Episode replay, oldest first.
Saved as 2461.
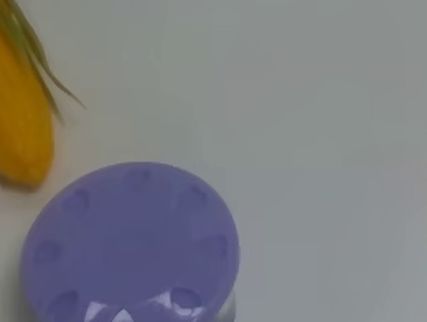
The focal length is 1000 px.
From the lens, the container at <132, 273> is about 0.365 metres away.
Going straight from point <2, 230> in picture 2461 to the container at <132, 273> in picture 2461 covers 0.115 metres.
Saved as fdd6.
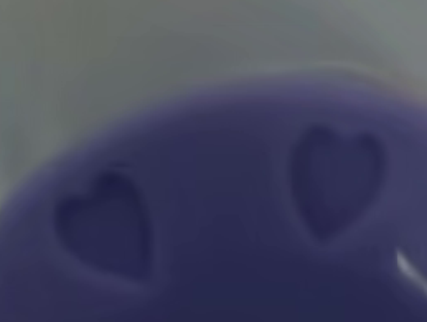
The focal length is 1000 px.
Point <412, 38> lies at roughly 0.149 metres from the camera.
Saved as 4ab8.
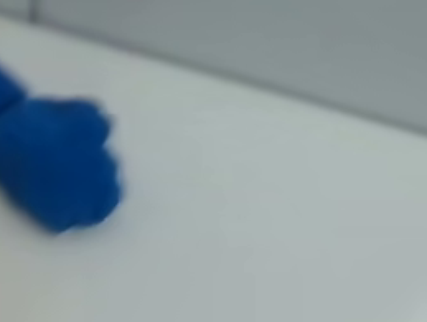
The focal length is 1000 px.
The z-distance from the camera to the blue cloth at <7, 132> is 0.660 metres.
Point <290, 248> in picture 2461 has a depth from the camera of 0.436 metres.
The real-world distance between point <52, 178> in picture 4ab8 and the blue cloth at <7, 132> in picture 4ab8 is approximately 0.042 metres.
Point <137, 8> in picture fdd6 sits 0.154 metres from the camera.
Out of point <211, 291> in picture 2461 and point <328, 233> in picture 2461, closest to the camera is point <211, 291> in picture 2461.
